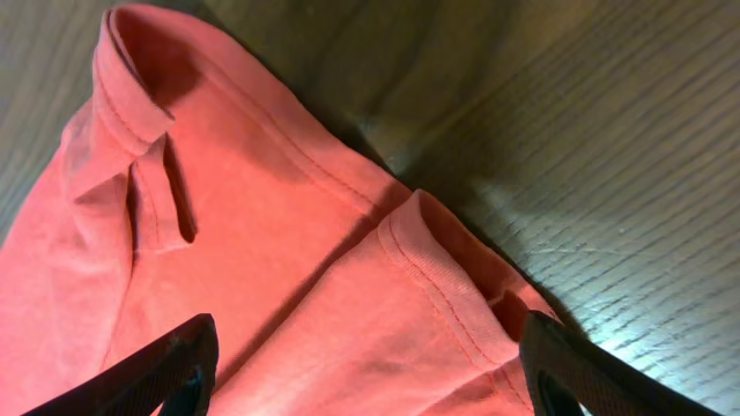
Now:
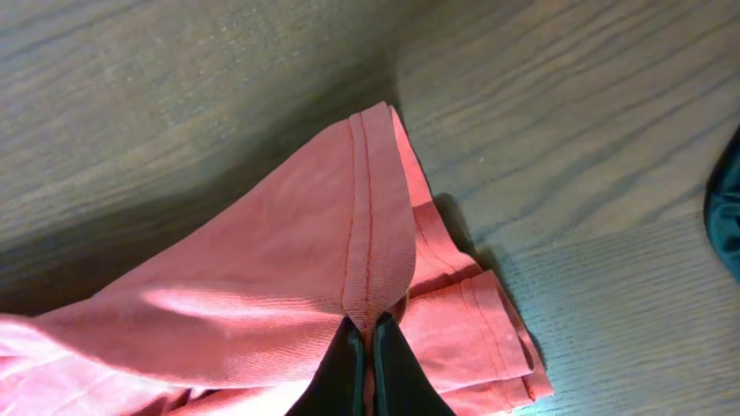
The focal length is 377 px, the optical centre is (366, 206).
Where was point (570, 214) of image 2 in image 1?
[480, 31]
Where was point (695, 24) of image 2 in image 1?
out of view
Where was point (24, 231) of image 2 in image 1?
out of view
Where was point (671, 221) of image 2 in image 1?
out of view
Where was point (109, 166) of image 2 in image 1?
out of view
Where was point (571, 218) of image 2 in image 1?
[485, 37]
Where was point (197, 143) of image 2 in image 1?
[22, 143]
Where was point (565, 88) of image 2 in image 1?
out of view
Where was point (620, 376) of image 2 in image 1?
[715, 292]
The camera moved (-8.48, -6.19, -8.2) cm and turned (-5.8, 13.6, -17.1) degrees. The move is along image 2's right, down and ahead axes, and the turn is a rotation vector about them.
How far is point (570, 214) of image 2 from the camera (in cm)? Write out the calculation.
Same point in image 1: (480, 31)
Lens distortion: small
With the camera's turn undone = (480, 31) rotated by (5.8, -13.6, 17.1) degrees = (442, 23)
Shift in y = 23 − 214 = -191 px
Pixels from centre = 23 − 206 = -183 px
Depth = (focal length × move down − pixels from centre × move ahead) ÷ shift = (377 × (-6.19) − (-183) × (-8.2)) ÷ (-191) = (-2333.63 − 1500.6) ÷ (-191) = -3834.23 ÷ (-191) = 20.1 cm
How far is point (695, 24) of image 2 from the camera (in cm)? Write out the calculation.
Same point in image 1: out of view, so can't triangulate
Estimated depth ≈ 16.8 cm
